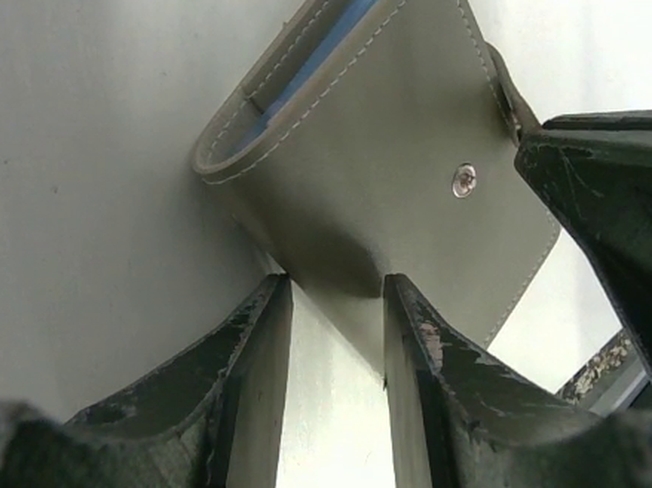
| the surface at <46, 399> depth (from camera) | 0.117 m |
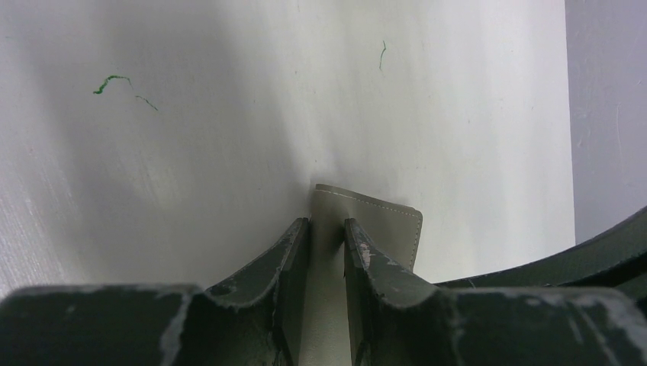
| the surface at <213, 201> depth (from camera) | 0.124 m |
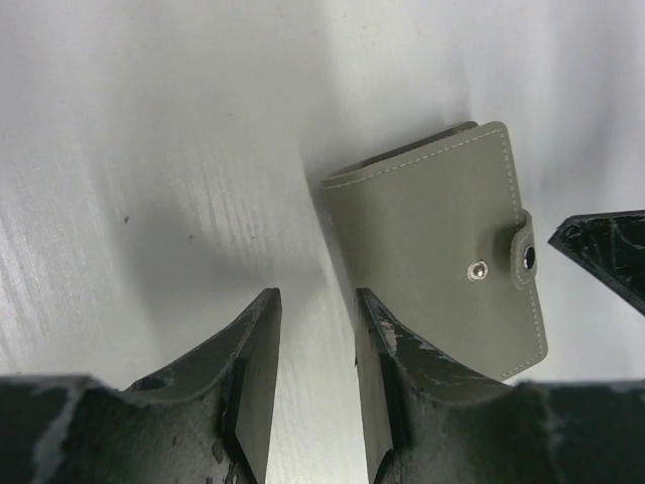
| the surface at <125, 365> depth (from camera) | 0.139 m |
